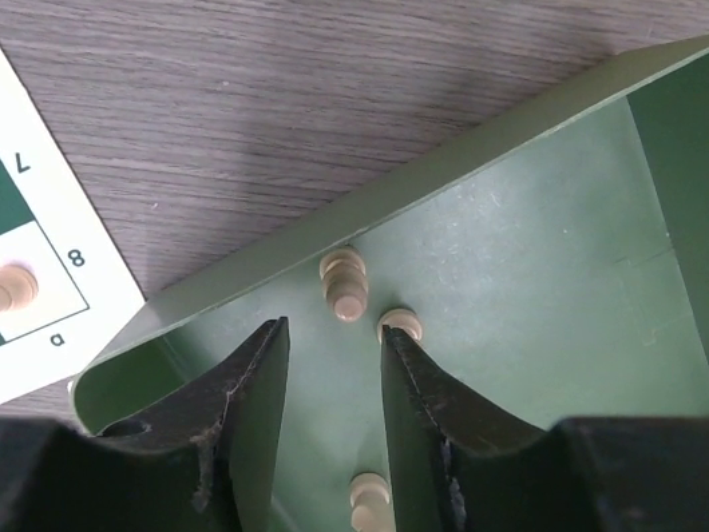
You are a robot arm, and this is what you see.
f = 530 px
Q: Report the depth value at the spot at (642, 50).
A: 6.2 inches
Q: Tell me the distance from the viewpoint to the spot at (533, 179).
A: 7.4 inches
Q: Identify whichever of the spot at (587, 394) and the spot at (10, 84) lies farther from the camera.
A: the spot at (587, 394)
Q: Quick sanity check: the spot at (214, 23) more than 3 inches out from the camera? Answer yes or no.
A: yes
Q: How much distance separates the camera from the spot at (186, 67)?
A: 6.7 inches
